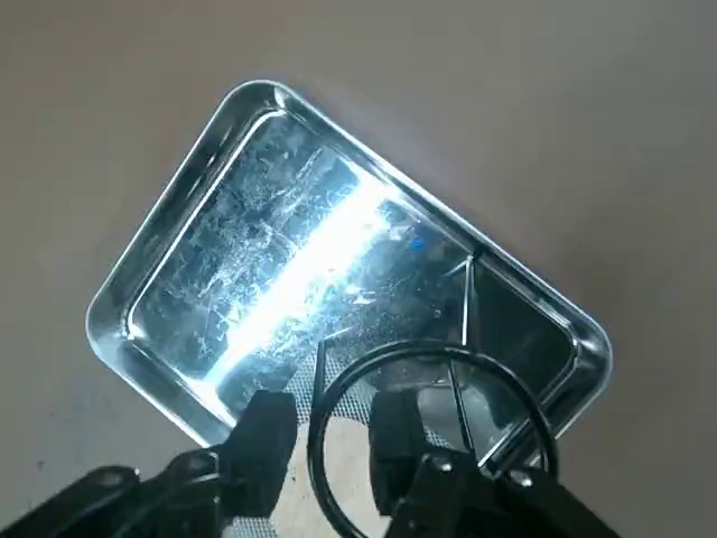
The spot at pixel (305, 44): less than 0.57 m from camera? yep
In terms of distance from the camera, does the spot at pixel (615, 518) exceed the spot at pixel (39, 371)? nope
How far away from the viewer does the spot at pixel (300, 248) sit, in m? 0.270 m
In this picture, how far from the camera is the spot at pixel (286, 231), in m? 0.271 m
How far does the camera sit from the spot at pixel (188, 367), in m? 0.287 m
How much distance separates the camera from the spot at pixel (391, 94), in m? 0.254 m
